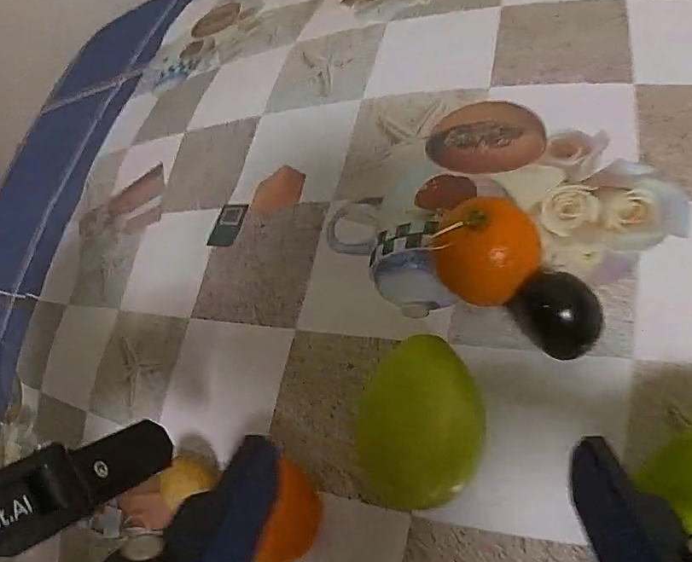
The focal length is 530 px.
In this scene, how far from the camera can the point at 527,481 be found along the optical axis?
0.150 metres

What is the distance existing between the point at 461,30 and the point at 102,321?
10.28 inches

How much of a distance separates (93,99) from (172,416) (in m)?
0.388

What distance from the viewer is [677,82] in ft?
0.588

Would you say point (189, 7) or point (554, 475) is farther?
point (189, 7)

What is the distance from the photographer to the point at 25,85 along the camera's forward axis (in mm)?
751

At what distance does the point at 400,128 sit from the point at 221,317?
0.401 ft

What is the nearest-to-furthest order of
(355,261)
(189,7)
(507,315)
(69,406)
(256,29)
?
(507,315), (355,261), (69,406), (256,29), (189,7)

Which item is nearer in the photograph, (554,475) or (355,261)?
(554,475)

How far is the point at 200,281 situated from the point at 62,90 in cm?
46.9

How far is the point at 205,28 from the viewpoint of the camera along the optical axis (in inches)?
15.86

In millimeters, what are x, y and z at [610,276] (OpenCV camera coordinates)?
(91, -2, 164)

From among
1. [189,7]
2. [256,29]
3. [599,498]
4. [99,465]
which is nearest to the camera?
[599,498]

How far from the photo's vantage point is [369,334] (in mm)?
201

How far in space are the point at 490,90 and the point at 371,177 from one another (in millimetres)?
68

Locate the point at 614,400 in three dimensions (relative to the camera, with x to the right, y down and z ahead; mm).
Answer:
(85, 38, 147)

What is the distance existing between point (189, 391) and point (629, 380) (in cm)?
18.6

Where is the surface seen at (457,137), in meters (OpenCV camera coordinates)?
(0.048, -0.064, 0.221)

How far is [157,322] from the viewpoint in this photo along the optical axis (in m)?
0.266

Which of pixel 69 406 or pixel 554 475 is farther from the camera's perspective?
pixel 69 406

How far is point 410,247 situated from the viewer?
8.21 inches

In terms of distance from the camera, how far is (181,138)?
1.084 ft

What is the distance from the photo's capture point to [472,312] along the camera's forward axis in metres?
0.184
